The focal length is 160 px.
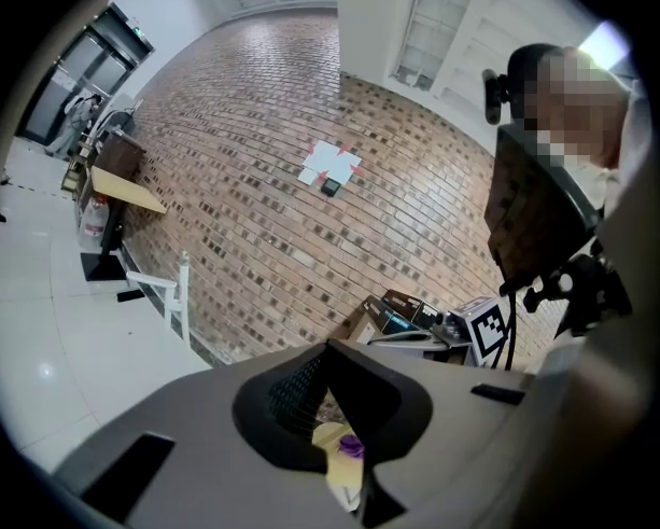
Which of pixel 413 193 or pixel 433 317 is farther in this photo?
pixel 413 193

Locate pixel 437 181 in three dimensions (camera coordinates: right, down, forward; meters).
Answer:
(0.676, -0.515, 0.845)

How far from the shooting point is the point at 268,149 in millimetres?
899

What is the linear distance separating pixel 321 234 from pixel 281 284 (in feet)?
1.18

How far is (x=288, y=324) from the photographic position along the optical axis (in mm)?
876

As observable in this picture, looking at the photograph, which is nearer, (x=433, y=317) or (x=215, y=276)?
(x=433, y=317)

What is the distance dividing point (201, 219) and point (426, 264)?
145.6cm

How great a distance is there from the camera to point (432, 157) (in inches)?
33.37

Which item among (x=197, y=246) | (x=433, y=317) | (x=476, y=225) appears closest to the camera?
(x=433, y=317)

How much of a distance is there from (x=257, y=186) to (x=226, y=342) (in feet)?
3.32

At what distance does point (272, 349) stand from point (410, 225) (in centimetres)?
107.6

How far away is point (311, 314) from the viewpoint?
870 millimetres

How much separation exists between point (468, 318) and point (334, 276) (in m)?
0.72

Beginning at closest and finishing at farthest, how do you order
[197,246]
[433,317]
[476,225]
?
[433,317], [476,225], [197,246]

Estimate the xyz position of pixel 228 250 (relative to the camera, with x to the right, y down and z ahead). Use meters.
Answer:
(-0.621, -0.084, 0.899)

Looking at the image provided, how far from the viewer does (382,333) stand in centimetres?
49.6

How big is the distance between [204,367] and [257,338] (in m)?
0.50

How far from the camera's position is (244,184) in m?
0.90

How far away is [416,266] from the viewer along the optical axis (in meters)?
0.85

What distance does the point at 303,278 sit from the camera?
87.5 cm

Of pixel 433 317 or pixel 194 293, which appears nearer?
pixel 433 317

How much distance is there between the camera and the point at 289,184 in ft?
2.91

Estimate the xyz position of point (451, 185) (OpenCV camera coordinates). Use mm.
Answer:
(781, -499, 840)
